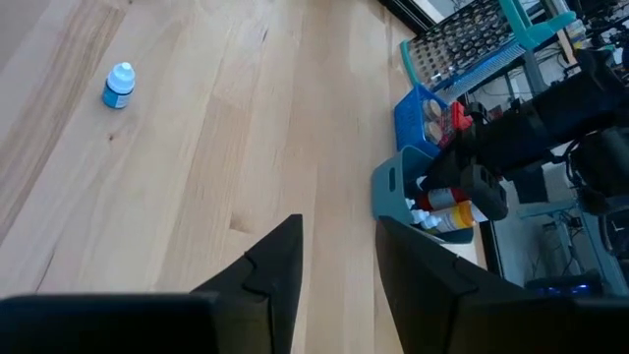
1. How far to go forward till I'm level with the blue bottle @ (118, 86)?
15.0cm
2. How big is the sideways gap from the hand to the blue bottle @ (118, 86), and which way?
Left by 15.7cm
